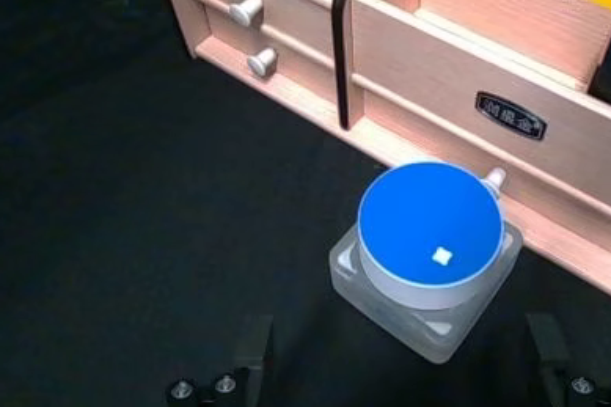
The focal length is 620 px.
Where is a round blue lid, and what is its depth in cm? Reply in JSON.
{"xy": [431, 220], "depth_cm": 22.7}
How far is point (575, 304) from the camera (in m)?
0.26
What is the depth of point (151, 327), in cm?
26.1
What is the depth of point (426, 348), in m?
0.23
